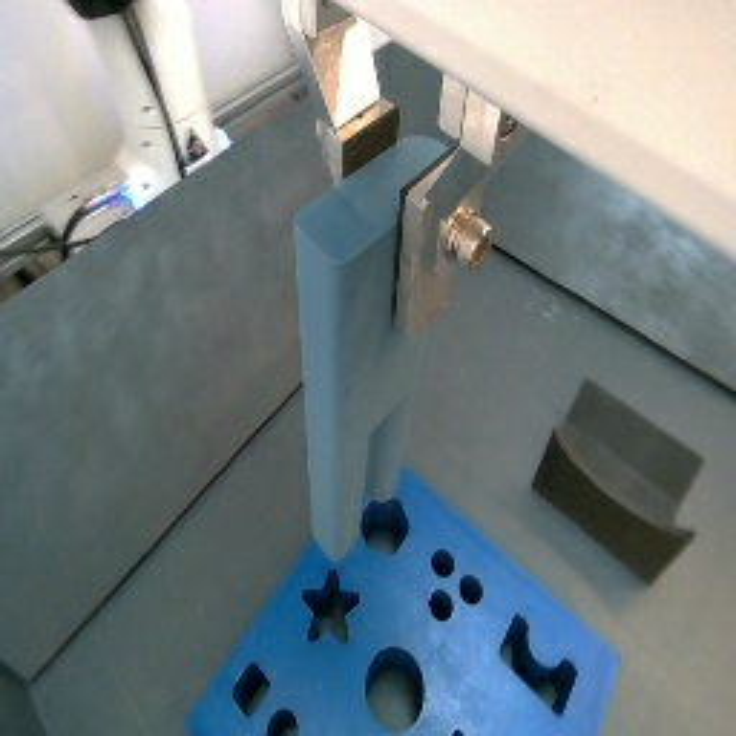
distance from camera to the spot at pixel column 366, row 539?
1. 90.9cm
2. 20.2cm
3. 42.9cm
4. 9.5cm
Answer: 3
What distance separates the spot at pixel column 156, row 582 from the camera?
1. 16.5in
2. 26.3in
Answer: 1
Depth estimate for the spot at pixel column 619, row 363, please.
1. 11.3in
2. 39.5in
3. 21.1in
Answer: 3
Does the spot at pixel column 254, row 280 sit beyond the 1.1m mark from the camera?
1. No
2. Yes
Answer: 1
